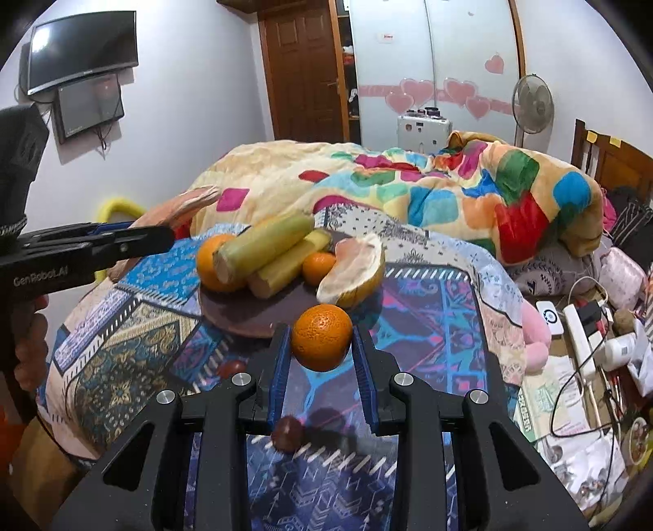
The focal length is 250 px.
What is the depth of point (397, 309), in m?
0.23
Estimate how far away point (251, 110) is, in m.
2.16
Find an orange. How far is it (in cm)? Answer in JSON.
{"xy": [320, 338], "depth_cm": 10.8}
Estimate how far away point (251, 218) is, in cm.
57.2
